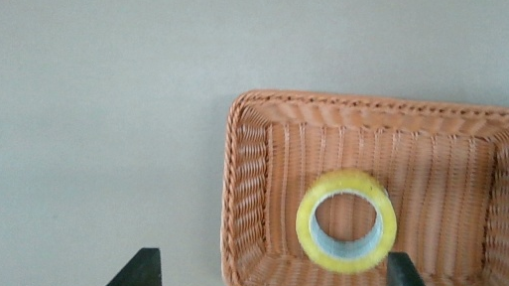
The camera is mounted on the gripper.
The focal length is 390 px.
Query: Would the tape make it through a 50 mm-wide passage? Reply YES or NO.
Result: NO
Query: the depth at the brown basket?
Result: About 455 mm from the camera.
